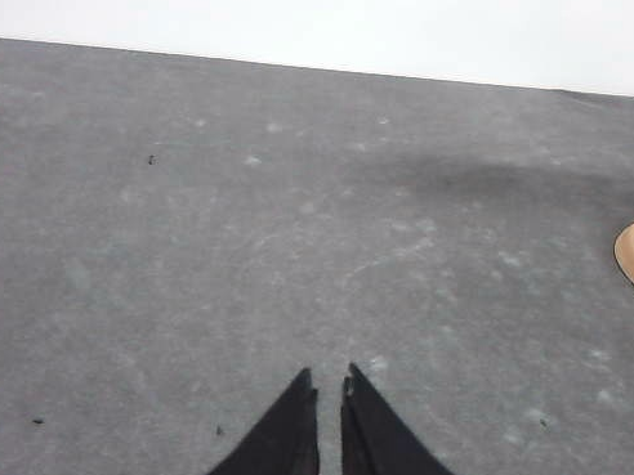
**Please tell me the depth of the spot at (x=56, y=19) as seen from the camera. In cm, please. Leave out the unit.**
66.2

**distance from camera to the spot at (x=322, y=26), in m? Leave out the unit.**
0.684

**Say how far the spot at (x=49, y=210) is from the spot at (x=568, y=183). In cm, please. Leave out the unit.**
41.1

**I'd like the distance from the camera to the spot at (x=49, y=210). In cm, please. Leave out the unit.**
37.7

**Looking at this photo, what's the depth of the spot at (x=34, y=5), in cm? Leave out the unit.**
65.2

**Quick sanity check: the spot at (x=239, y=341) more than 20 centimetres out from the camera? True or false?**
true

